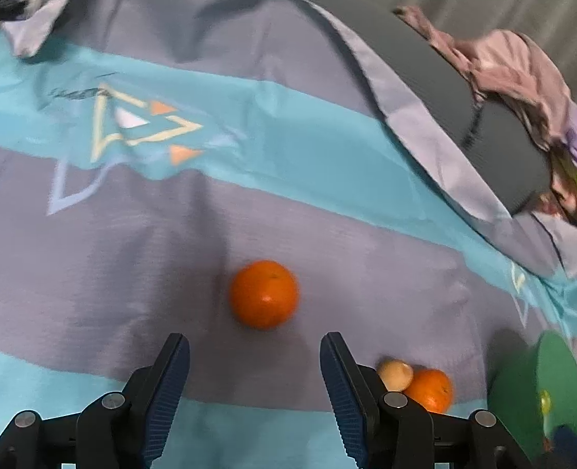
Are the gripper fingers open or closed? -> Open
40 centimeters: is the small tan fruit seen at (396, 375) farther than that from the camera? Reply YES or NO. -> NO
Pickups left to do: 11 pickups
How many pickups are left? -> There are 11 pickups left.
What's the depth to the lone orange seen at (264, 295)? Use cm. -> 18.9 centimeters
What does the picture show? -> A gripper's two dark fingers are over a grey and teal patterned cloth with two round orange objects, a small tan object and part of a green item at the right edge.
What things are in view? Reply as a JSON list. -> ["round orange objects", "small tan object", "green object", "patterned cloth", "crumpled pinkish cloth", "gripper fingers"]
Is the distance from the camera to the spot at pixel (501, 106) greater than the distance to the spot at pixel (504, 407)? Reply YES or NO. -> YES
